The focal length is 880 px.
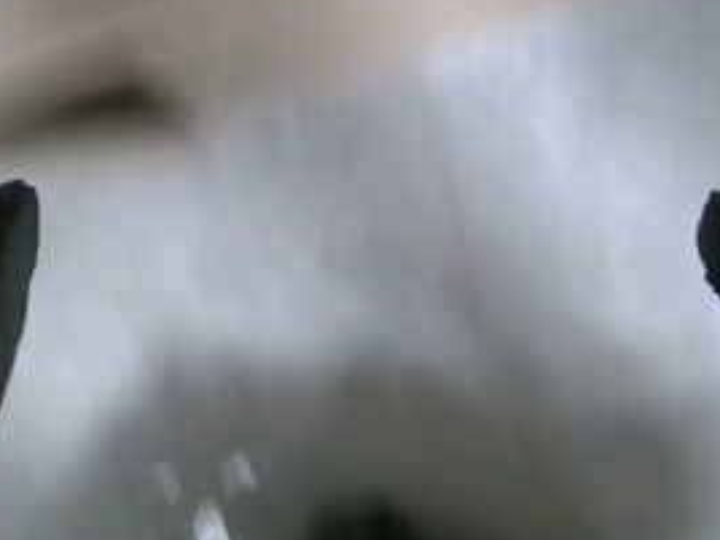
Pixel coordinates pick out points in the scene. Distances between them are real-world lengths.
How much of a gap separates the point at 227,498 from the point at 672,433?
0.379 m

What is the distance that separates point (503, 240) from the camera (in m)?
0.683

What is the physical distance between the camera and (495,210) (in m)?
0.681

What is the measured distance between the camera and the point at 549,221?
0.671 metres

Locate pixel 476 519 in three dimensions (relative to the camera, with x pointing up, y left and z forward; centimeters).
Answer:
(-20.1, -9.3, 72.3)

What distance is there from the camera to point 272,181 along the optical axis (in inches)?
28.70

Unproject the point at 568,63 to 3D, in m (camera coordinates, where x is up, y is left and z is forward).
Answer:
(0.152, -0.152, 0.648)

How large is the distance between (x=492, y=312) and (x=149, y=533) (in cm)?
38.8

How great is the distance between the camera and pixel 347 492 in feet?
2.468

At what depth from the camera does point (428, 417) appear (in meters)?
0.722

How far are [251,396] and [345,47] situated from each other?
0.331m

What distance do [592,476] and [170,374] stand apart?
36.5 centimetres

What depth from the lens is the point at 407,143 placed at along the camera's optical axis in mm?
693

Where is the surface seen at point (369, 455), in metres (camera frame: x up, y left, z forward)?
(-0.154, -0.007, 0.741)

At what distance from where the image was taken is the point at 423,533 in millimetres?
737

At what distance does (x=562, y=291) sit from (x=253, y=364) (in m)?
0.267

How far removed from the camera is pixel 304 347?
744 mm

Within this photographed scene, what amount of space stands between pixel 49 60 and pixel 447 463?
512mm
